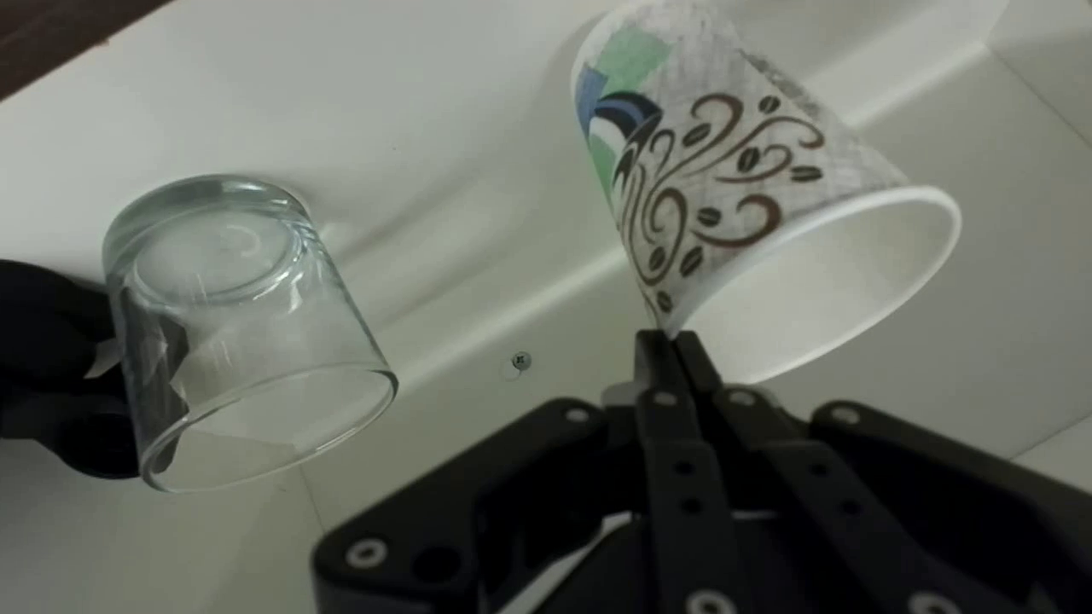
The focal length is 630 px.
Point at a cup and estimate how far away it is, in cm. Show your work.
Location: (821, 263)
Opposite edges: (572, 72), (877, 321)
Apparent span = sqrt((877 - 572)^2 + (321 - 72)^2) = 394 px
Real span: about 13.2 cm
Depth = focal length * real span / apparent span = 630 * 13.2 / 394 = 21.1 cm
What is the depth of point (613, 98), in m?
0.203
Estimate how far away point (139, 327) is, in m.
0.194
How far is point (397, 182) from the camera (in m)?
0.261
